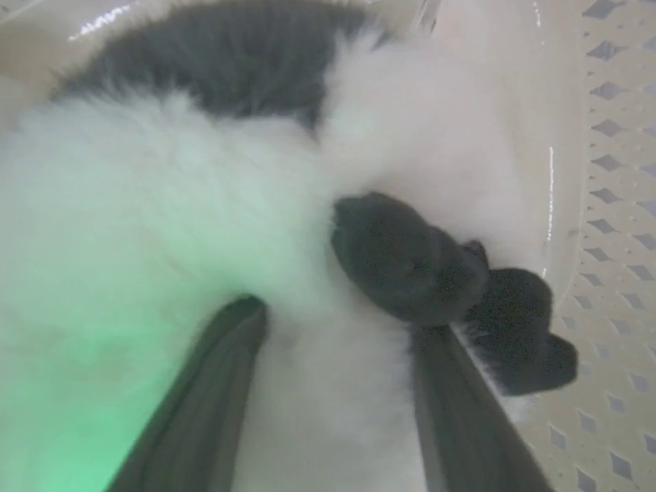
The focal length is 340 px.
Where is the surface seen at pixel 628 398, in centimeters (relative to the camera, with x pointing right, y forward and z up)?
(10.2, 10.8, -5.2)

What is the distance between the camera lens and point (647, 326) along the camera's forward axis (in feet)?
0.35

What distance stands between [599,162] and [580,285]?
0.05 metres

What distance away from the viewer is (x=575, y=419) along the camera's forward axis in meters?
0.12

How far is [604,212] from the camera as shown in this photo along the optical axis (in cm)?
11.7

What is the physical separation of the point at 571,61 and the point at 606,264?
0.07 meters

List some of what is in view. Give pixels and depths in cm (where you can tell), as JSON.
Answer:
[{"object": "basket", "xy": [654, 206], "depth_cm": 10.0}, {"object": "plush toy", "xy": [141, 206]}]

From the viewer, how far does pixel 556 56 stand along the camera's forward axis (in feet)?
0.35

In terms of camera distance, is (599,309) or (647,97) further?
(599,309)

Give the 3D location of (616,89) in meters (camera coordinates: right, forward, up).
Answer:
(0.090, 0.097, 0.049)

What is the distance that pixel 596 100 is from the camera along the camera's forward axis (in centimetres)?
10.3

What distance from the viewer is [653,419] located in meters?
0.10

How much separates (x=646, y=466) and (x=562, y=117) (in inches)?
4.59

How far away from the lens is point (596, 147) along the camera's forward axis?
110mm

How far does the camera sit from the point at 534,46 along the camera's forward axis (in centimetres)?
10.9

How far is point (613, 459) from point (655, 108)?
0.11 m
